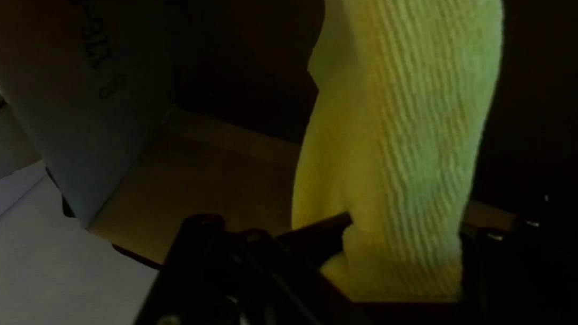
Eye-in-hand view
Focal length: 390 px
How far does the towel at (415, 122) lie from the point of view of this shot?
4.2 in
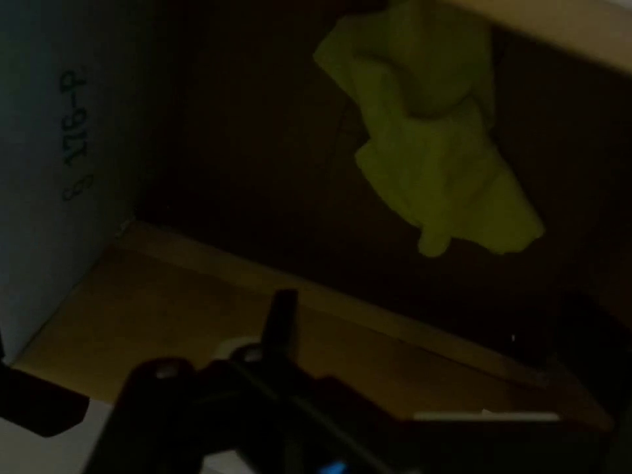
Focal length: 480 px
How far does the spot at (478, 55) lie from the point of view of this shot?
16.3 in
